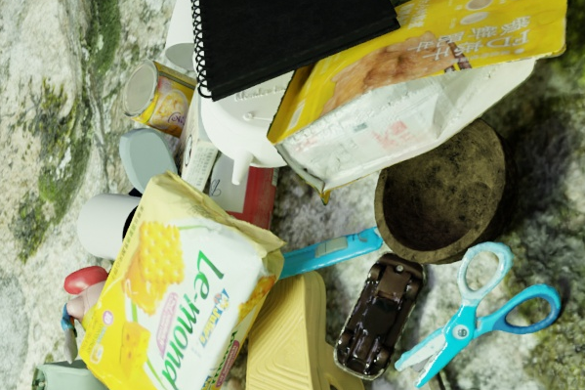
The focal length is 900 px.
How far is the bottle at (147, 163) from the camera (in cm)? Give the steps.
Opposite edges: (142, 127), (142, 194)
Real span across the line of sight: about 7.4 cm
Span in pixels = 194 - 127 = 67 px
Distance from the camera = focal length * real span / span in pixels = 900 * 7.4 / 67 = 99.4 cm
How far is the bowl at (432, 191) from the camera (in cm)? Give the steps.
Opposite edges: (378, 231), (507, 161)
Real span across the line of sight: about 11.7 cm
Span in pixels = sqrt((507 - 378)^2 + (231 - 161)^2) = 147 px
Distance from the camera = focal length * real span / span in pixels = 900 * 11.7 / 147 = 71.6 cm
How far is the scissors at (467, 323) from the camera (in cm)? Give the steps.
Opposite edges: (508, 246), (398, 370)
Real span across the line of sight: about 12.8 cm
Span in pixels = sqrt((508 - 398)^2 + (370 - 246)^2) = 166 px
Distance from the camera = focal length * real span / span in pixels = 900 * 12.8 / 166 = 69.4 cm
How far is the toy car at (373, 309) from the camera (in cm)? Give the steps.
Opposite edges: (405, 259), (352, 375)
Real span across the line of sight: about 10.9 cm
Span in pixels = sqrt((405 - 352)^2 + (375 - 259)^2) = 128 px
Distance from the camera = focal length * real span / span in pixels = 900 * 10.9 / 128 = 76.6 cm
